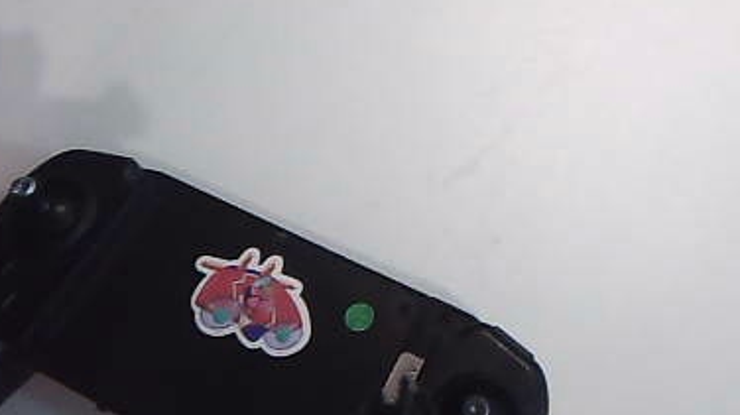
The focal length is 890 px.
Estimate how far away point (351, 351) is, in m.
0.296
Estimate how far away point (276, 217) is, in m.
0.351
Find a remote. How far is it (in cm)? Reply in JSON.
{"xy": [219, 353], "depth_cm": 29.8}
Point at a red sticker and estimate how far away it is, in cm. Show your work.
Location: (250, 299)
Endpoints: (191, 302), (306, 302)
Size in the image = 306 - 191 = 115 px
Physical size ≈ 3.9 cm
Depth = focal length * physical size / size in the image = 890 * 3.9 / 115 = 30.2 cm
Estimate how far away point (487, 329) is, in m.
0.298
